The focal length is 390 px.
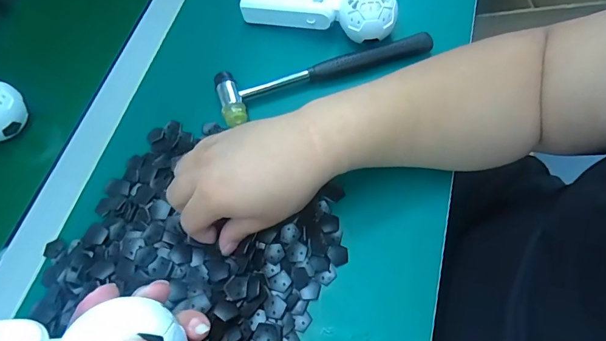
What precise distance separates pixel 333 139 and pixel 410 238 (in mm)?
131

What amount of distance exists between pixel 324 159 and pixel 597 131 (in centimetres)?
20.9

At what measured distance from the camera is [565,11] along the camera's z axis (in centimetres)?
65.5

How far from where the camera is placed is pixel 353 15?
0.402 meters

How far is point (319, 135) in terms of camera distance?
0.968 feet

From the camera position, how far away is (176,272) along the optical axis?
0.333 meters

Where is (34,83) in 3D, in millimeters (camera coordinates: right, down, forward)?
(-816, -265, 1235)

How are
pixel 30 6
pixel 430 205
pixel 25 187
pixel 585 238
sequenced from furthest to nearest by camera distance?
pixel 30 6
pixel 25 187
pixel 430 205
pixel 585 238

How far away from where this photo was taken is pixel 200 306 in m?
0.319

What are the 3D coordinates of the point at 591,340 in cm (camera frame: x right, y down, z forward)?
(17.4, 10.3, 22.7)

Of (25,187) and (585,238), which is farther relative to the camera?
(25,187)

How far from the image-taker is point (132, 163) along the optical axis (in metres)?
0.401

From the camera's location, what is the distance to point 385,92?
31.0 centimetres

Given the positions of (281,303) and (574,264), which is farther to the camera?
(281,303)

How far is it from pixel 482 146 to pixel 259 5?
0.279 meters

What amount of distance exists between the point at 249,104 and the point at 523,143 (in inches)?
10.54

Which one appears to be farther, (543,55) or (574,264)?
(543,55)

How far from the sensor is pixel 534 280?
0.937 ft

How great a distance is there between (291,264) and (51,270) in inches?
8.48

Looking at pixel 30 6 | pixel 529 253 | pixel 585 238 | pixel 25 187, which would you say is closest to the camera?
pixel 585 238

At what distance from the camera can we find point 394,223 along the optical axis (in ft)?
1.188

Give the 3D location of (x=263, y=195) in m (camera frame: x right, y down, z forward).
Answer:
(-0.029, 0.019, 0.295)

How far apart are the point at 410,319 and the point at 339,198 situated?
0.402 ft
